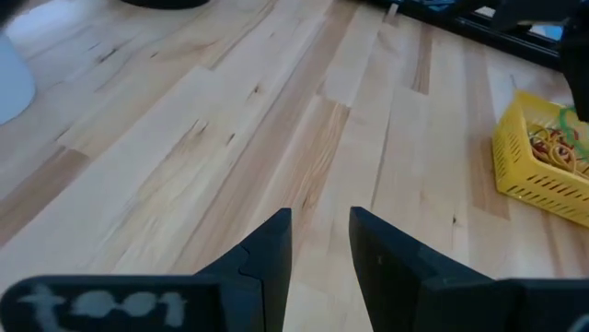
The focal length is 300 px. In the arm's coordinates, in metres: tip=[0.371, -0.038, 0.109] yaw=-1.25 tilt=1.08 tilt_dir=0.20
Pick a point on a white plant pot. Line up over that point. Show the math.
White plant pot: pixel (17, 82)
Where the gripper would land: (271, 312)
Offset right in the picture ~ -0.222 m
Offset up in the picture ~ 0.152 m
Picture right, in the arm's axes = (cos(yaw), sin(yaw)) = (cos(-1.25), sin(-1.25)) = (0.315, -0.949)
Picture up, in the arm's axes = (-sin(yaw), cos(yaw)) = (0.949, 0.315)
Move = offset right * picture right + offset up * picture up = -0.222 * (0.315, -0.949) + 0.152 * (0.949, 0.315) = (0.074, 0.259) m
Goal = tip + move = (0.371, -0.038) + (0.074, 0.259) = (0.445, 0.221) m
Distance to move = sqrt(0.074**2 + 0.259**2) = 0.269 m
Lined up to begin with (within 0.02 m)? 0.269 >= 0.02, so no
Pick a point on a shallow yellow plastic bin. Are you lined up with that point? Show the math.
Shallow yellow plastic bin: pixel (530, 180)
Where the gripper would land: (271, 312)
Offset right in the picture ~ 0.223 m
Offset up in the picture ~ 0.112 m
Picture right, in the arm's axes = (cos(yaw), sin(yaw)) = (cos(-1.25), sin(-1.25)) = (0.315, -0.949)
Picture up, in the arm's axes = (-sin(yaw), cos(yaw)) = (0.949, 0.315)
Move = offset right * picture right + offset up * picture up = 0.223 * (0.315, -0.949) + 0.112 * (0.949, 0.315) = (0.177, -0.176) m
Goal = tip + move = (0.371, -0.038) + (0.177, -0.176) = (0.548, -0.214) m
Distance to move = sqrt(0.177**2 + (-0.176)**2) = 0.250 m
Lined up (within 0.02 m)? 0.250 >= 0.02, so no
